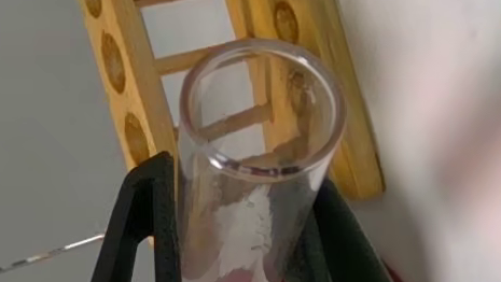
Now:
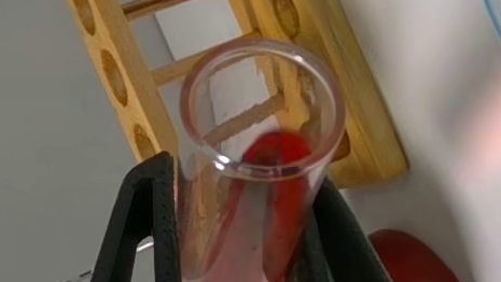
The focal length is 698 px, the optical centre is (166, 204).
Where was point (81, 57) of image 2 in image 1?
[61, 38]
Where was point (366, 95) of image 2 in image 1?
[354, 115]
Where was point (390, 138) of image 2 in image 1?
[371, 159]
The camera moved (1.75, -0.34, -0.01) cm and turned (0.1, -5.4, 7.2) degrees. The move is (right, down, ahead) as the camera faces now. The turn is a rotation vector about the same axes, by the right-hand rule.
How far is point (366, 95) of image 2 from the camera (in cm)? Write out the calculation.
In image 1: (354, 115)
Lens distortion: small
Without the rotation = (354, 115) rotated by (-0.1, 5.4, -7.2) degrees = (413, 86)
Shift in x = 413 - 366 = 47 px
Pixels from centre = 413 - 166 = 247 px
Depth = (focal length * move right - pixels from centre * move ahead) / shift = (698 * 1.75 - 247 * (-0.01)) / 47 = (1221.5 - (-2.47)) / 47 = 1223.97 / 47 = 26.0 cm
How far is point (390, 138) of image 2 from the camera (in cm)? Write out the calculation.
In image 1: (371, 159)
Lens distortion: small
Without the rotation = (371, 159) rotated by (-0.1, 5.4, -7.2) degrees = (437, 128)
Shift in x = 437 - 390 = 47 px
Pixels from centre = 437 - 166 = 271 px
Depth = (focal length * move right - pixels from centre * move ahead) / shift = (698 * 1.75 - 271 * (-0.01)) / 47 = (1221.5 - (-2.71)) / 47 = 1224.21 / 47 = 26.0 cm
